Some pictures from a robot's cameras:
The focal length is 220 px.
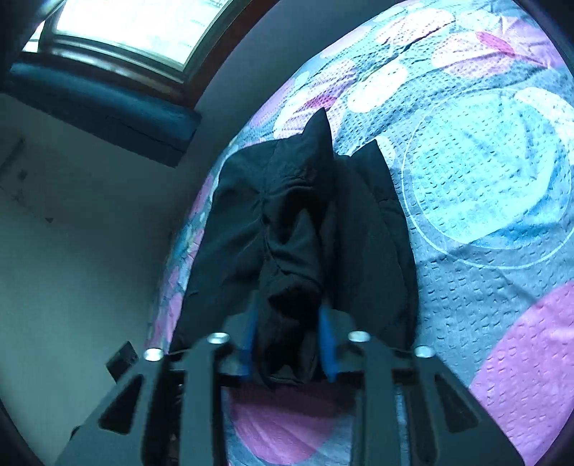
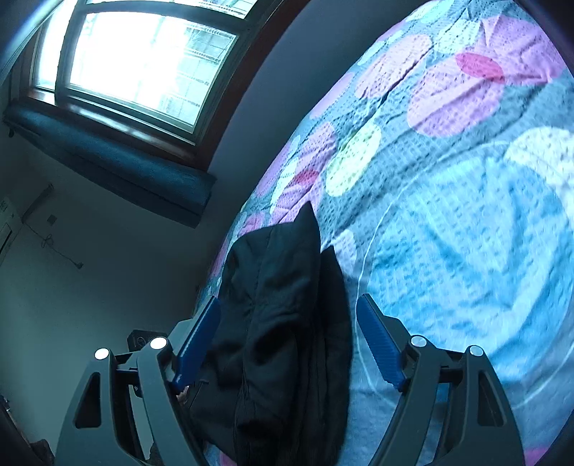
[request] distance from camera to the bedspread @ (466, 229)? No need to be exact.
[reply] The camera is 4 inches from the bedspread @ (466, 229).
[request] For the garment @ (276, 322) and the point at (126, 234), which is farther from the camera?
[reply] That's the point at (126, 234).
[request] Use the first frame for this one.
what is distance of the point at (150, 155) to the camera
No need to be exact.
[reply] Depth: 28 inches.
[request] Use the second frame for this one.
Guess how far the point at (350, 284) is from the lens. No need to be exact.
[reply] Looks like 7 inches.
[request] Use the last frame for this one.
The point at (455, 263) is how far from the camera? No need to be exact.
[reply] Depth: 4 inches.
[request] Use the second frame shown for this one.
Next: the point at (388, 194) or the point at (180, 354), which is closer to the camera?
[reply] Pretty sure it's the point at (180, 354).
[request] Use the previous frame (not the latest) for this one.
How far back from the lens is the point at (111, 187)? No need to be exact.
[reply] Close to 40 inches.
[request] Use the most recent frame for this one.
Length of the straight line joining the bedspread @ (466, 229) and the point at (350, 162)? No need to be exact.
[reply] Roughly 7 inches.
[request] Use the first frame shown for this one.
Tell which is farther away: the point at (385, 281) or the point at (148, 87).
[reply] The point at (148, 87) is the more distant one.
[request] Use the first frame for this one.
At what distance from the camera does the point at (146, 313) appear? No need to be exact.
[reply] Estimated at 43 inches.
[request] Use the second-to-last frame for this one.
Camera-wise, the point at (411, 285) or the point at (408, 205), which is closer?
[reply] Closer: the point at (411, 285)
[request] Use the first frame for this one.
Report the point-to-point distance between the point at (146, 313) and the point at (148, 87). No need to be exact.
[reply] Somewhere around 47 inches.
